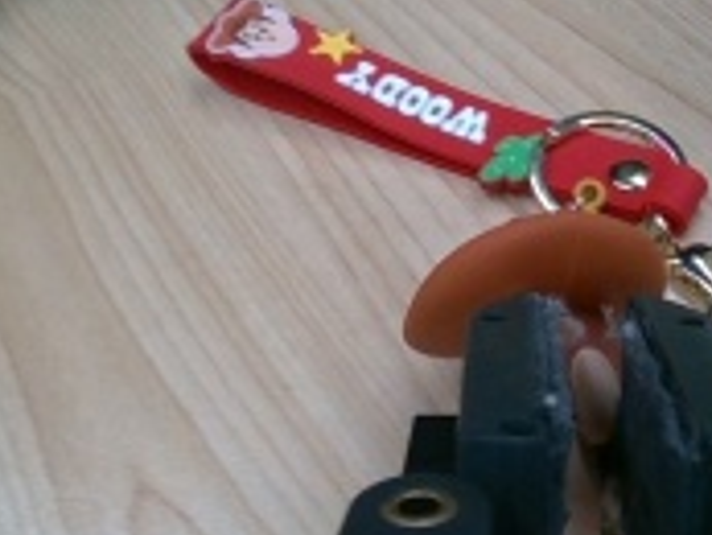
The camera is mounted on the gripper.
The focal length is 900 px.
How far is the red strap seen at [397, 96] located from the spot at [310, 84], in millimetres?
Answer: 17 mm
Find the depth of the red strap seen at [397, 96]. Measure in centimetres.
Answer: 18.1 cm
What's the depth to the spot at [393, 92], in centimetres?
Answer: 18.2 cm
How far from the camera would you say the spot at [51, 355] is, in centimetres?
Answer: 16.6 cm
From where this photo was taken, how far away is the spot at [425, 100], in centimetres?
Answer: 18.0 cm
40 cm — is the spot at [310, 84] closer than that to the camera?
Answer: yes
